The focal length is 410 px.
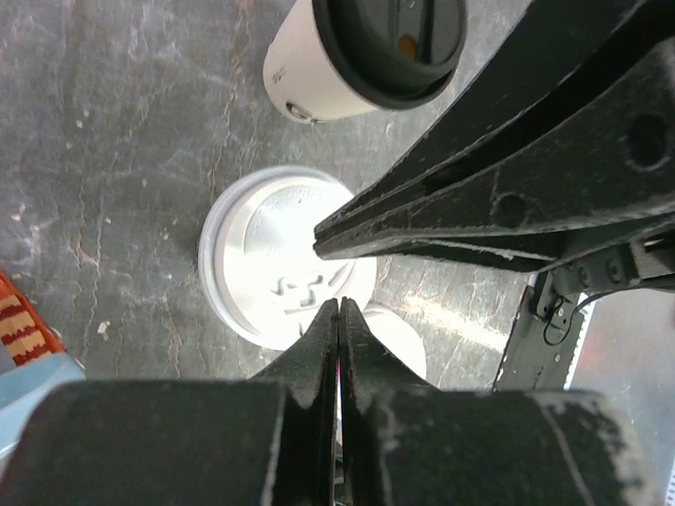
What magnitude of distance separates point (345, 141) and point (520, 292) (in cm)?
25.3

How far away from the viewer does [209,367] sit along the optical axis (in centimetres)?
27.6

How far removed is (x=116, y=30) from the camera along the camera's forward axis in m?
0.238

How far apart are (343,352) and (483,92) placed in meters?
0.068

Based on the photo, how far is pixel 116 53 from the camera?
238 mm

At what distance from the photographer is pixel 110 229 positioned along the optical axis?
0.794 ft

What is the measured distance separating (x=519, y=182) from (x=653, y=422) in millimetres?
712

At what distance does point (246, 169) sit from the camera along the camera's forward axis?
28.1 cm

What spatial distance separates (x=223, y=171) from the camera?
0.273m

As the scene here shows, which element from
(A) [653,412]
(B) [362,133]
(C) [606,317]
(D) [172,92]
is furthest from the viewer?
(A) [653,412]

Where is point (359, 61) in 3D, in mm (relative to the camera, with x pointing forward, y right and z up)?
(190, 7, 89)

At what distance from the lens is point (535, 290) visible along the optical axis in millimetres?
444

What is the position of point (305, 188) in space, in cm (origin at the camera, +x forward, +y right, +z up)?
(19.0, -1.8, 3.0)

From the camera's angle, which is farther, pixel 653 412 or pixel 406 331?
pixel 653 412

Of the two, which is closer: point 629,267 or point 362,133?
point 629,267

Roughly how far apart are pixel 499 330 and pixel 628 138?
15.28 inches

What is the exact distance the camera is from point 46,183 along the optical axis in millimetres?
226

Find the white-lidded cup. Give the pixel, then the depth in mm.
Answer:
(265, 254), 177 mm
